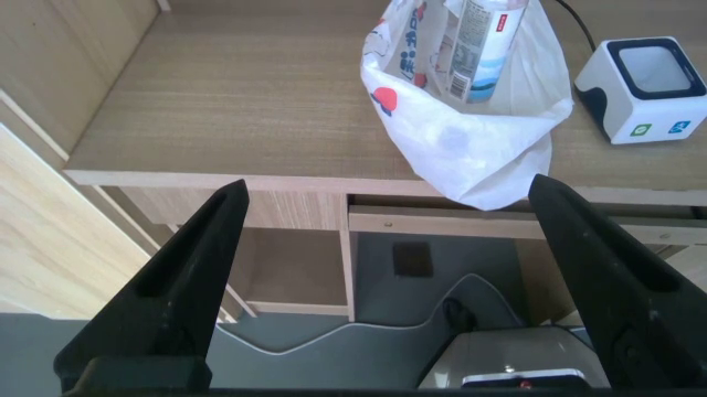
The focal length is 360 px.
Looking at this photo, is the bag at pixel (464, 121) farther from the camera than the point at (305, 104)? no
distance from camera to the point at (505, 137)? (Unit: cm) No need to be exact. 34 cm
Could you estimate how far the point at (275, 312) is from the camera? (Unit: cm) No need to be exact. 99 cm
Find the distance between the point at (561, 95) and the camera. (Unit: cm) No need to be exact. 41 cm
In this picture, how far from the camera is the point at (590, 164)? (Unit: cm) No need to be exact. 40 cm
